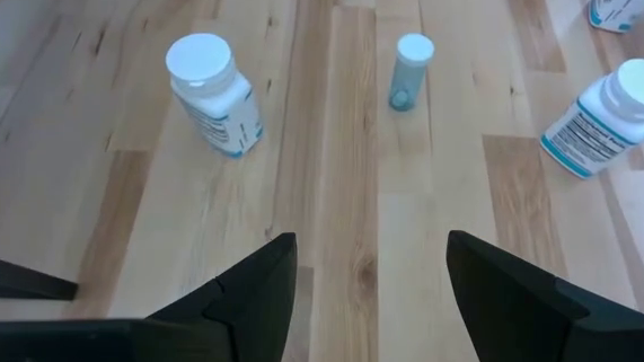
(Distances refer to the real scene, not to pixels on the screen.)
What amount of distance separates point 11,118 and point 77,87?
0.054 meters

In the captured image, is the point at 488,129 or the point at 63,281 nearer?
the point at 63,281

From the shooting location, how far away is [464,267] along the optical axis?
0.093 metres

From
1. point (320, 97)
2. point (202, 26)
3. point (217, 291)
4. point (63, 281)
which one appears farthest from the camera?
point (202, 26)

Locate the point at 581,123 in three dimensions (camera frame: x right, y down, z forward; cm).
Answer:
(18.3, -4.1, 24.8)

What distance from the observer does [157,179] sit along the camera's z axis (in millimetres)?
281

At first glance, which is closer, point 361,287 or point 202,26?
point 361,287

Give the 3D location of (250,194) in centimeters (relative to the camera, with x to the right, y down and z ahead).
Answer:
(-5.3, 1.0, 27.5)

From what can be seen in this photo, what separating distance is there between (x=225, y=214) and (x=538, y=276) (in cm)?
22.7

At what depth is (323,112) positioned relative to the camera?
0.307 m

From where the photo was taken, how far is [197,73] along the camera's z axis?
21.9 centimetres

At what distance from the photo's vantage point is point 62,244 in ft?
0.850

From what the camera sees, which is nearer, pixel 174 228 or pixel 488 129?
pixel 174 228

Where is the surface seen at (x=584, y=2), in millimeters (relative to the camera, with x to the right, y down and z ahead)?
(273, -185, 365)

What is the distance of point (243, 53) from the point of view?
13.24 inches

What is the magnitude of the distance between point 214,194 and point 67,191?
4.30 inches

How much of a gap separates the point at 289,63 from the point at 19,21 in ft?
0.844

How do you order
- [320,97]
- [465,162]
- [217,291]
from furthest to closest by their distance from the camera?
[320,97] → [465,162] → [217,291]

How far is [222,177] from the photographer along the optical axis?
0.922ft

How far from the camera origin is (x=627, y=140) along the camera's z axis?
0.752 feet

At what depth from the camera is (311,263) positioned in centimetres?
25.2

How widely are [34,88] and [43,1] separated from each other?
4.31 inches

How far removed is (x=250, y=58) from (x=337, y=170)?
13.8cm
